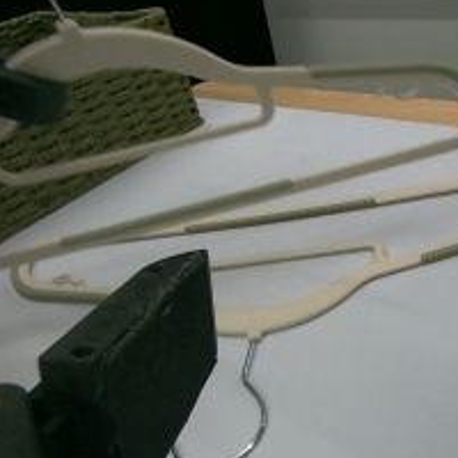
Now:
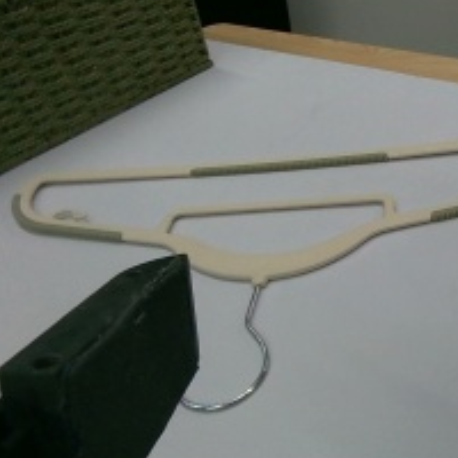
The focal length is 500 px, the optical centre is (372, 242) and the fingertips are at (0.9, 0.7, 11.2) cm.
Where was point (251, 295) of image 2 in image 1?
[246, 350]
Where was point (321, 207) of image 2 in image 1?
[313, 256]
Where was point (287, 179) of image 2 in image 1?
[279, 231]
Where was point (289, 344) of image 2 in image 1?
[287, 397]
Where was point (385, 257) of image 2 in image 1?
[378, 303]
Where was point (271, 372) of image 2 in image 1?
[269, 426]
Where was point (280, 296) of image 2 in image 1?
[275, 349]
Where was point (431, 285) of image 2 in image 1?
[424, 328]
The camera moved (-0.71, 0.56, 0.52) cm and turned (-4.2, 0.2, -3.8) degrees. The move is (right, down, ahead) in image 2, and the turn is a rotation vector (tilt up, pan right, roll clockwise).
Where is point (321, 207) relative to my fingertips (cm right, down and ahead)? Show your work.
In image 1: (313, 256)
Lens distortion: small
Without the rotation = (313, 256) rotated by (4.2, -0.2, 3.8) degrees = (312, 215)
Shift in x = 312 - 321 = -9 px, too small to triangulate
Depth by eye ≈ 33.0 cm
Right of the camera = (x - centre x) · depth / focal length = (321 - 372) · 33.0 / 500 = -3.4 cm
Down from the camera = (y - centre y) · depth / focal length = (207 - 242) · 33.0 / 500 = -2.3 cm
From the fingertips = (right, down, depth) - fingertips = (-3.4, -2.3, 33.0) - (0.9, 0.7, 11.2) = (-4.3, -3.0, 21.8) cm
If I closed now, would that point be between the fingertips? no
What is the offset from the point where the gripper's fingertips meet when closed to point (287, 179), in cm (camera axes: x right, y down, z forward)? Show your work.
In image 1: (279, 231)
Lens distortion: small
Without the rotation = (279, 231) rotated by (4.2, -0.2, 3.8) degrees = (279, 188)
Shift in y = 188 - 179 = 9 px, too small to triangulate
Depth by eye ≈ 35.9 cm
Right of the camera = (x - centre x) · depth / focal length = (287 - 372) · 35.9 / 500 = -6.1 cm
Down from the camera = (y - centre y) · depth / focal length = (179 - 242) · 35.9 / 500 = -4.5 cm
From the fingertips = (right, down, depth) - fingertips = (-6.1, -4.5, 35.9) - (0.9, 0.7, 11.2) = (-7.0, -5.2, 24.7) cm
If I closed now, would that point be between the fingertips? no
